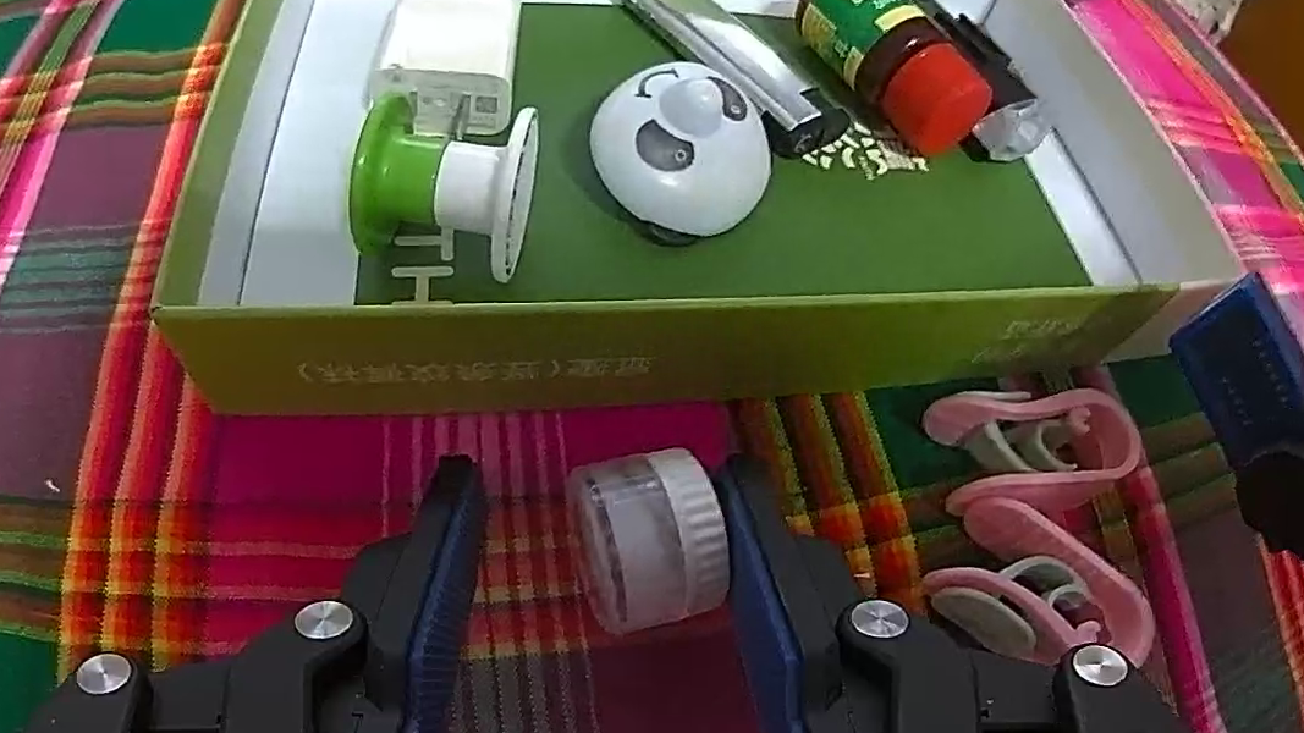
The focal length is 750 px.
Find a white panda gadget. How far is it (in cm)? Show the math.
Location: (680, 149)
Endpoints: (621, 84), (744, 218)
Size in pixels = sqrt((744 - 621)^2 + (218 - 84)^2) = 182 px
True size ≈ 4.0 cm
Depth = focal length * true size / size in pixels = 750 * 4.0 / 182 = 16.5 cm
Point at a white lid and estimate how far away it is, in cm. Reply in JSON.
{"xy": [653, 546], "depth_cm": 10.3}
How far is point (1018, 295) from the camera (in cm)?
12.3
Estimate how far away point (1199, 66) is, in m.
0.28
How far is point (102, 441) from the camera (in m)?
0.12
